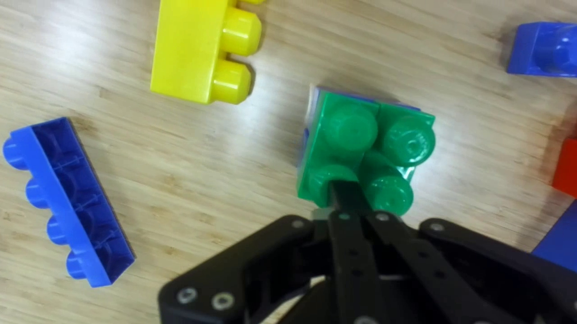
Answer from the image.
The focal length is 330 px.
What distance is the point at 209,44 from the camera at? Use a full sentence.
From where the picture was taken, the point at 209,44 is about 19.9 cm away.

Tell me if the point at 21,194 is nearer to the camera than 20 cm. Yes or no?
No

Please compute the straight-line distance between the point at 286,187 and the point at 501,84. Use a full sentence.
The direct distance between the point at 286,187 and the point at 501,84 works out to 17.1 cm.

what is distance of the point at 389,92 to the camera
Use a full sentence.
Measured from the camera, the point at 389,92 is 23.6 cm away.

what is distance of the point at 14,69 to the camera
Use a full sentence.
By my estimate, the point at 14,69 is 23.5 cm from the camera.

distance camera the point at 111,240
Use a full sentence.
The point at 111,240 lies at roughly 26.5 cm from the camera.

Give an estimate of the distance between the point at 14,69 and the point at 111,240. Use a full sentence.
The real-world distance between the point at 14,69 and the point at 111,240 is approximately 14.2 cm.

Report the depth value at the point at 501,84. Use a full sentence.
From the viewpoint of this photo, the point at 501,84 is 23.3 cm away.

